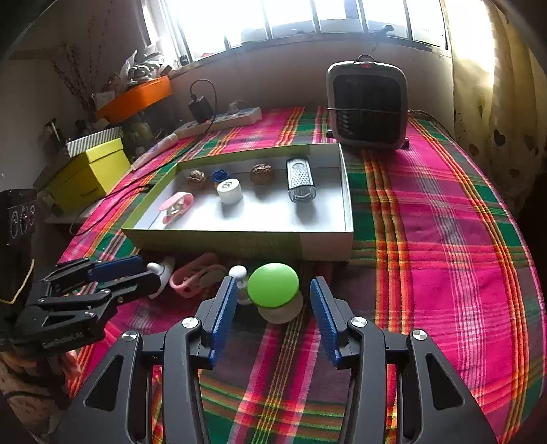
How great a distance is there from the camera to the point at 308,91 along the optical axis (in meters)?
0.505

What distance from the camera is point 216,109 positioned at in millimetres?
597

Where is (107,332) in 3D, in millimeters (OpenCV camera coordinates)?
(-170, 107, 147)

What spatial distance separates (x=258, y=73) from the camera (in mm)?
496

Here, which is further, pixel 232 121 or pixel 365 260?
pixel 232 121

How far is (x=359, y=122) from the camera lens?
0.248 m

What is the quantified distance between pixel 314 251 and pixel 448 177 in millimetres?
231

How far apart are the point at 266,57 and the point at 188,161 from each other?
1.451ft

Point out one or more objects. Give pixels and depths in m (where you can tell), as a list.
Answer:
- yellow box (89, 170)
- green-topped round container (274, 285): 0.129 m

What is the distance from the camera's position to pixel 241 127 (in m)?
0.453

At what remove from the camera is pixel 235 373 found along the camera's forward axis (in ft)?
0.383

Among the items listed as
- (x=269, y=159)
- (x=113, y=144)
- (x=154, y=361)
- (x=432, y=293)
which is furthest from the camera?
(x=113, y=144)

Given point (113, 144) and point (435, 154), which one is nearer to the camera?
point (435, 154)

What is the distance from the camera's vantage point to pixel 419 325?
109mm

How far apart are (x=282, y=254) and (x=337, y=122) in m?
0.218

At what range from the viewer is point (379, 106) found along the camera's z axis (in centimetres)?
21.7

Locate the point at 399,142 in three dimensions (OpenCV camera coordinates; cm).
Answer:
(18.0, -12.3, 23.9)

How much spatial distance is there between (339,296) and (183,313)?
12.6 cm
